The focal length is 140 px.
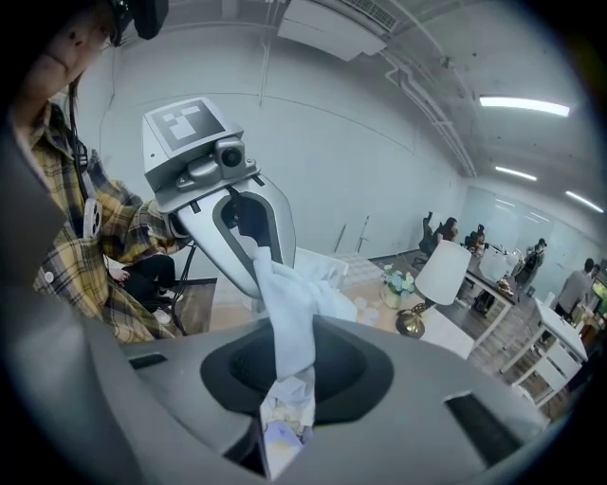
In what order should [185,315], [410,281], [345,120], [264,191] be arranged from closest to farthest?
[264,191] → [410,281] → [185,315] → [345,120]

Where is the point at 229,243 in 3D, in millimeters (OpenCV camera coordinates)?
(-52, 1, 97)

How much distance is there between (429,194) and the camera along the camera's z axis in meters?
2.529

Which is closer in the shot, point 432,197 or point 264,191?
point 264,191

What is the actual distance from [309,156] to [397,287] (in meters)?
1.497

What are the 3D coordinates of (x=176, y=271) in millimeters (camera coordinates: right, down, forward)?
(-1509, 355, 1379)

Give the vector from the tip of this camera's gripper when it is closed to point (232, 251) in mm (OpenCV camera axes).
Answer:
(-42, -46, -11)

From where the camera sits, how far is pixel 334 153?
1.524 m

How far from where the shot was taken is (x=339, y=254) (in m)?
1.067

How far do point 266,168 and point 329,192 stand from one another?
0.804 m

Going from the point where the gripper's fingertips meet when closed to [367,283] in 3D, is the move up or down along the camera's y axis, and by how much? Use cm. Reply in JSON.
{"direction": "down", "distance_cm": 18.4}

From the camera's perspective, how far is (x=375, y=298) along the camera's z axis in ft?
2.098

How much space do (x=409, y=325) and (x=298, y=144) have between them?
1712 mm

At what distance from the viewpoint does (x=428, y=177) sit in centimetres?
231.4

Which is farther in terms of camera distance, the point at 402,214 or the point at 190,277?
the point at 402,214

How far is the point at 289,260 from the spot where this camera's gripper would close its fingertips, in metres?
0.039

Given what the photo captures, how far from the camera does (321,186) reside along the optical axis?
1.631m

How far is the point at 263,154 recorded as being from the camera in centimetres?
128.5

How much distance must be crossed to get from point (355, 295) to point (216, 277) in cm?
165.8

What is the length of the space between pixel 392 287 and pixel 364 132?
1952 mm

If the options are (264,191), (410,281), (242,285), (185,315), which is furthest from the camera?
(185,315)

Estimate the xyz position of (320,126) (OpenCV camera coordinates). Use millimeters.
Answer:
(195, -1290, 1338)

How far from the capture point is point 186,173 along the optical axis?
0.094 m

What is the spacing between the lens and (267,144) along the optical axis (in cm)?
125.7

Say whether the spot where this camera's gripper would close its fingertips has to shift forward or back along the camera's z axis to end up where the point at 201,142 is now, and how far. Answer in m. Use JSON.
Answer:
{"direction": "back", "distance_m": 0.021}

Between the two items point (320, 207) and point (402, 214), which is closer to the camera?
point (320, 207)

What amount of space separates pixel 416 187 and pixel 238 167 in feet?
10.872
